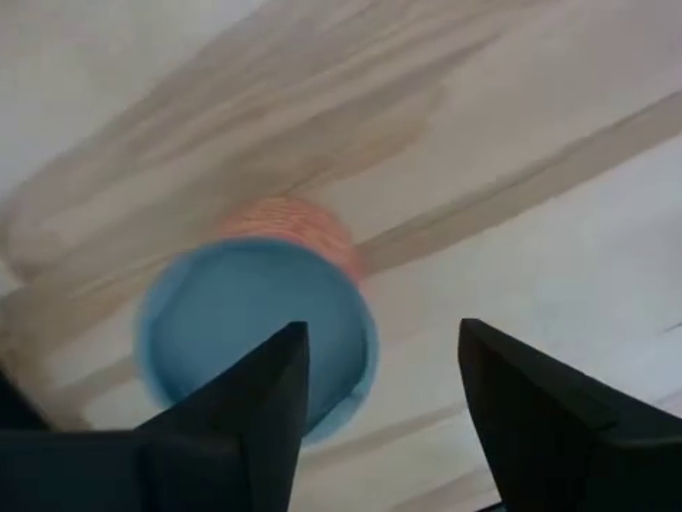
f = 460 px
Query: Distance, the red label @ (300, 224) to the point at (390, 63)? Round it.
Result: ~0.06 meters
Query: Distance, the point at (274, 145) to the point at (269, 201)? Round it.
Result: ~0.02 meters
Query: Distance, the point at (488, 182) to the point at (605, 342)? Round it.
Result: ~0.09 meters
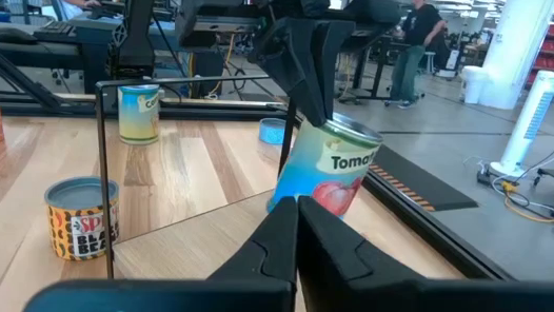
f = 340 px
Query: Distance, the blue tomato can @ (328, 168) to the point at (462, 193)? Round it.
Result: ~2.87 meters
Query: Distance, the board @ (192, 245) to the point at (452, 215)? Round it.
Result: ~2.50 meters
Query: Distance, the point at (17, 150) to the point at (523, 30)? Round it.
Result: ~5.67 meters
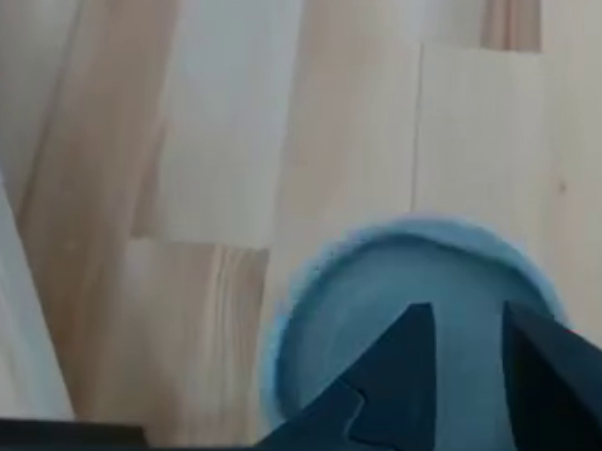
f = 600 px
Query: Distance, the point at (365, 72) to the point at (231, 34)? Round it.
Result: ~0.05 meters
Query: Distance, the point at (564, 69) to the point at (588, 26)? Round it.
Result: ~0.02 meters
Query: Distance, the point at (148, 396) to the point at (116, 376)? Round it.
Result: ~0.01 meters
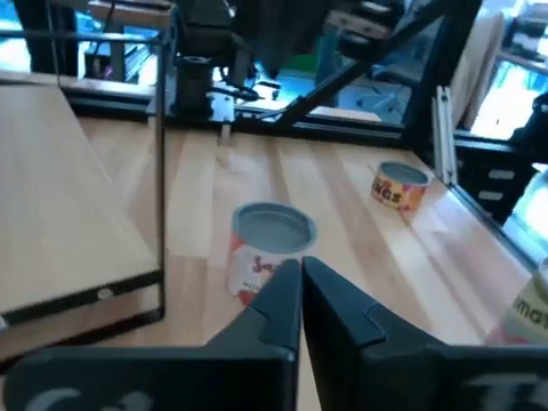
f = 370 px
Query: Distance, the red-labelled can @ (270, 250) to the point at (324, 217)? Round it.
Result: ~0.16 meters
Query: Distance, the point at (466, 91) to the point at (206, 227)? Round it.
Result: ~1.78 meters
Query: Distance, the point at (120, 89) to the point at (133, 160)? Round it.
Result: ~0.22 meters
